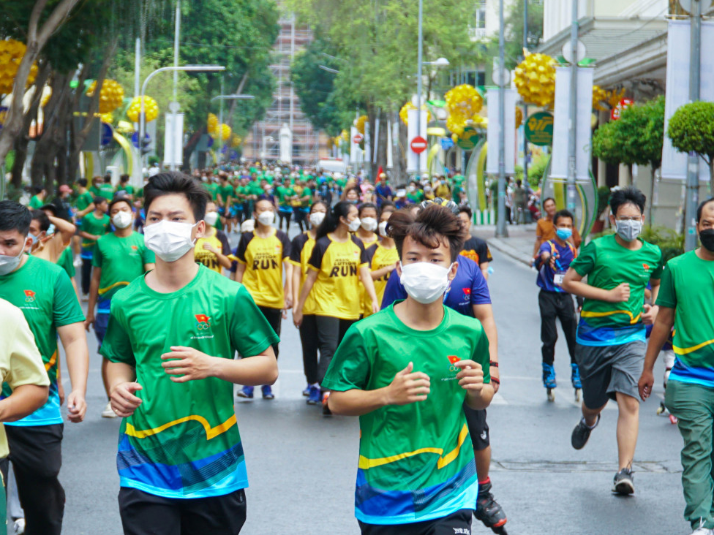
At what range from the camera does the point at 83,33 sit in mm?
31256

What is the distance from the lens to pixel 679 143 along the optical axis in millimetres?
23280

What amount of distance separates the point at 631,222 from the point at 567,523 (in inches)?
89.0

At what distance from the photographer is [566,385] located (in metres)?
16.2

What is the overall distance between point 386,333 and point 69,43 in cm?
2672

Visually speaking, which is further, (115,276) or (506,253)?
(506,253)

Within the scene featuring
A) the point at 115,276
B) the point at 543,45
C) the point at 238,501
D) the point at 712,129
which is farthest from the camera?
the point at 543,45

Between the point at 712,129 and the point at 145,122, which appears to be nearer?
the point at 712,129

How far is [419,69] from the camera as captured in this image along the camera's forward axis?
61349mm

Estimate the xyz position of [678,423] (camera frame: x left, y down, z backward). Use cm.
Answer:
(-164, 80, -881)

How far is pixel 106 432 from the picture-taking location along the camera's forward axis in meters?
12.6

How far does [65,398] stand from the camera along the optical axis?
51.8 ft

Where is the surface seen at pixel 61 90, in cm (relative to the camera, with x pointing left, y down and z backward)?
(687, -412, -3913)

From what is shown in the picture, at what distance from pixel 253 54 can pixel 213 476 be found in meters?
70.3

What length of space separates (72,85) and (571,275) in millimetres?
34374

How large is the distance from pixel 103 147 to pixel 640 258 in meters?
40.9

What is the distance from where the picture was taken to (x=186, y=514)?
5387 mm

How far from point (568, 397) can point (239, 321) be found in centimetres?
994

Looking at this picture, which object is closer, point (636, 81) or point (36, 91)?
point (36, 91)

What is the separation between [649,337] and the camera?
374 inches

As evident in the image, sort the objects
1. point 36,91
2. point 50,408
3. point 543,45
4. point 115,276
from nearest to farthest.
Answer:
1. point 50,408
2. point 115,276
3. point 36,91
4. point 543,45

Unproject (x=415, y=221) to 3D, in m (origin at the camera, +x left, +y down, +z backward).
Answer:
(-0.23, -0.18, -6.63)

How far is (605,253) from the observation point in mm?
10792
